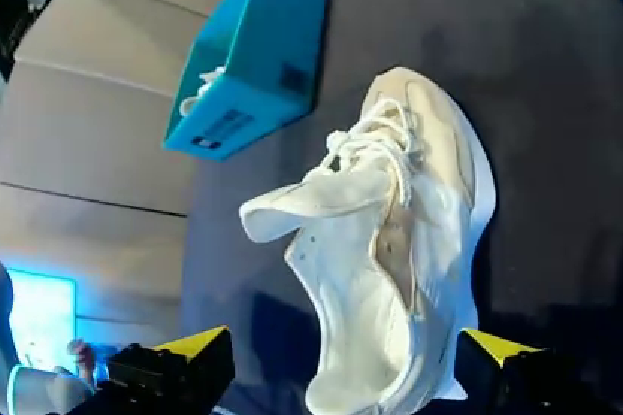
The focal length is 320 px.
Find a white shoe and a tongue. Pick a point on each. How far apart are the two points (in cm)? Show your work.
White shoe: at (389, 224), depth ~ 16.8 cm
Tongue: at (326, 194), depth ~ 14.9 cm
Offset across the image ~ 3.6 cm
Depth offset = 16.8 - 14.9 = 1.9 cm
Total distance = sqrt(offset across the image**2 + depth offset**2) = sqrt(3.6**2 + 1.9**2) = 4.1 cm
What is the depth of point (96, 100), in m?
1.23
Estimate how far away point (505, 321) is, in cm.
20.6
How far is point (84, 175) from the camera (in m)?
1.28
